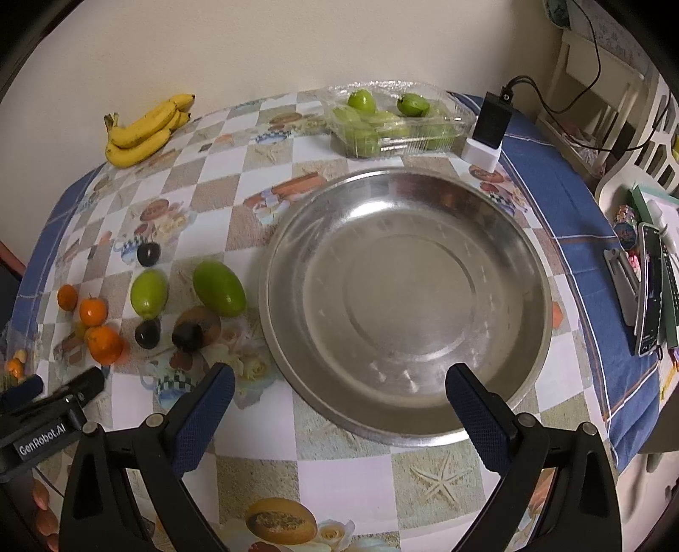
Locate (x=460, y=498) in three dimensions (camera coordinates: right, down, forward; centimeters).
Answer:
(8.8, 14.9, 12.9)

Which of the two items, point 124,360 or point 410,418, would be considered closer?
point 410,418

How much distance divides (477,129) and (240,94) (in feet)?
1.419

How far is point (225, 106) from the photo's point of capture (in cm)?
39.4

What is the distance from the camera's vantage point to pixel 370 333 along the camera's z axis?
19.5 centimetres

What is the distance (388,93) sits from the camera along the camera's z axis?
0.959ft

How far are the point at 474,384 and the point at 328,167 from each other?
10.68 inches

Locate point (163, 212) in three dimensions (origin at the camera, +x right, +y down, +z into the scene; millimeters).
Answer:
(-226, -104, 272)

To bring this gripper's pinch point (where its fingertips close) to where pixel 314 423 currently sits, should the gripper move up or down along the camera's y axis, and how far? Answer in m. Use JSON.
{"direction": "down", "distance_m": 0.057}

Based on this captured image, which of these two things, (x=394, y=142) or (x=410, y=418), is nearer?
(x=410, y=418)

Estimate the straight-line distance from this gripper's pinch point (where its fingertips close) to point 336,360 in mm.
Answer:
58

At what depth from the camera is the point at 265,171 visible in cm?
28.3

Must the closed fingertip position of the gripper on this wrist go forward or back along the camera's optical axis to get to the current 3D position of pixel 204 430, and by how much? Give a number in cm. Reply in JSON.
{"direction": "back", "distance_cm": 5.6}

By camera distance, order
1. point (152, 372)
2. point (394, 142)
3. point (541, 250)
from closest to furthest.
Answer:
point (152, 372) → point (541, 250) → point (394, 142)

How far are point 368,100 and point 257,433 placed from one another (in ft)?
1.304

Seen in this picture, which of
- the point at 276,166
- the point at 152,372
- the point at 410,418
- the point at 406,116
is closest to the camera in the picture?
the point at 410,418

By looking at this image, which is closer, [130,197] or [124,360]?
[124,360]

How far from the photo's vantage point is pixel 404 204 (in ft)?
0.788

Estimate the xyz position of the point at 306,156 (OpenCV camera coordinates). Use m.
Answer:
(-0.039, -0.166, 0.290)

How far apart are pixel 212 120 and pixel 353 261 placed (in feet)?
1.384

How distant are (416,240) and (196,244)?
222 mm

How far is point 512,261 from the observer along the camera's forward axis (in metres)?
0.198

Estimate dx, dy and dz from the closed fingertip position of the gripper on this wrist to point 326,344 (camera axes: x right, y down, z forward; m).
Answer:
(-0.010, 0.002, 0.062)

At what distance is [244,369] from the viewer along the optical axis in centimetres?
18.7

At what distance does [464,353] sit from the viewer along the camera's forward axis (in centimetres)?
18.3

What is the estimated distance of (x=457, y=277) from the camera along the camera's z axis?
0.690ft

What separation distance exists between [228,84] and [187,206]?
31.0 cm
